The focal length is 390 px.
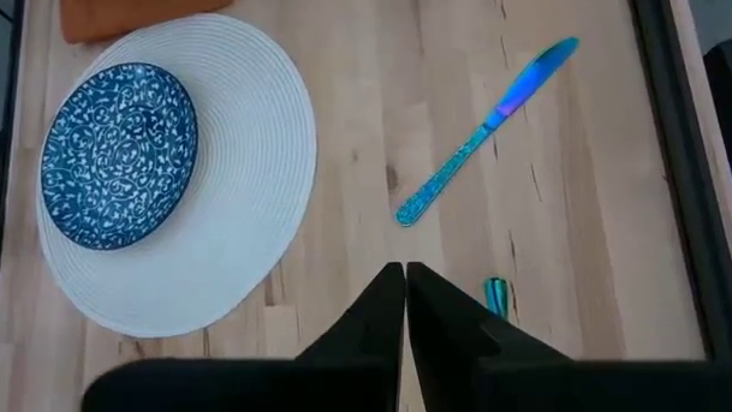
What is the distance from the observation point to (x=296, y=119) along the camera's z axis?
40.4cm

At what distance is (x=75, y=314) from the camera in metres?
0.435

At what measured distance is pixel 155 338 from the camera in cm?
40.3

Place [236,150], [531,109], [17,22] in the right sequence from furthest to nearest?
[17,22] → [236,150] → [531,109]

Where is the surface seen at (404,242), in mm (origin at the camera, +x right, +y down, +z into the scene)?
(35, 33, 356)

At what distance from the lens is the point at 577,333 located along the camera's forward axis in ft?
1.014

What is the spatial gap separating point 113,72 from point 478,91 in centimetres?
41.4

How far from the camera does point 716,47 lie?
1.485ft

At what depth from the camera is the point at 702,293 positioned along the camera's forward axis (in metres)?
0.287

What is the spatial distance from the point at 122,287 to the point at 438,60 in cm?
41.1

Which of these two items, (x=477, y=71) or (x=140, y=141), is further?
(x=140, y=141)

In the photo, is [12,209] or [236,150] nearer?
[236,150]

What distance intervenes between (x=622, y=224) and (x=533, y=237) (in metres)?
0.069

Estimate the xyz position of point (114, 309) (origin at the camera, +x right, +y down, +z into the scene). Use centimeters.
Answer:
(-27.5, 11.3, 42.0)

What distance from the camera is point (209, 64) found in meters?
0.444

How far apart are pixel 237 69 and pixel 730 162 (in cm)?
58.1

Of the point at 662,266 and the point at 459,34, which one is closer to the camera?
the point at 662,266

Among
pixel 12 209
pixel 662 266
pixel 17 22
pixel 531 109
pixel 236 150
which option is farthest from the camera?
pixel 17 22

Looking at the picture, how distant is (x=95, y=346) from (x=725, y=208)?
601 millimetres

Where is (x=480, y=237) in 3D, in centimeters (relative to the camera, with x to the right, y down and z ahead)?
(10.0, 2.7, 34.0)

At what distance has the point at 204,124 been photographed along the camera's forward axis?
0.431 meters

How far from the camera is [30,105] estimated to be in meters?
0.510

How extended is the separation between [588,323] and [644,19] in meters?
0.257
